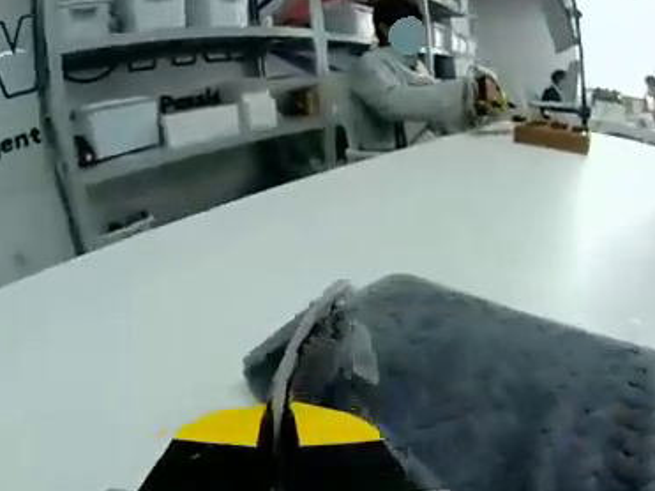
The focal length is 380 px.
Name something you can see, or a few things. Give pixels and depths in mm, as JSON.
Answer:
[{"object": "white table", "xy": [55, 382], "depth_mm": 213}, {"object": "grey towel", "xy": [567, 435], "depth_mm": 157}, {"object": "wooden tray", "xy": [553, 136], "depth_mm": 969}]

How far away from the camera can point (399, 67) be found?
4.453 ft

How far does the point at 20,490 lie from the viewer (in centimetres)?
12.4

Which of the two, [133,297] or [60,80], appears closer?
[133,297]

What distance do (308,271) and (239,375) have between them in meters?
0.153

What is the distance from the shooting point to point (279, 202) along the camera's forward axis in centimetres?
58.1

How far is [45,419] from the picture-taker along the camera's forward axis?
0.179 metres

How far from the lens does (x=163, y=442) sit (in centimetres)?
18.0

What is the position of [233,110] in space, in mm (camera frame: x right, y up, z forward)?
(-514, 767, 1973)

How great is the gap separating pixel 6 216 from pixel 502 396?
219.2cm

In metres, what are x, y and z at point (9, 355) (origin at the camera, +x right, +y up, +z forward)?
(-0.277, -0.102, 0.232)

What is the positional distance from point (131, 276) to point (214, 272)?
0.320 feet

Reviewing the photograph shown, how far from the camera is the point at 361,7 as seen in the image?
2.276m

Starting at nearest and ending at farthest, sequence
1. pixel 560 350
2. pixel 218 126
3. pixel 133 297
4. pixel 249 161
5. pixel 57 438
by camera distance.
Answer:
pixel 57 438
pixel 560 350
pixel 133 297
pixel 218 126
pixel 249 161

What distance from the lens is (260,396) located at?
0.710 feet

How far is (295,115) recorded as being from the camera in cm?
257.7

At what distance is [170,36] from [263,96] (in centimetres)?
82.3

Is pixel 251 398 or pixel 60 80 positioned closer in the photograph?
pixel 251 398
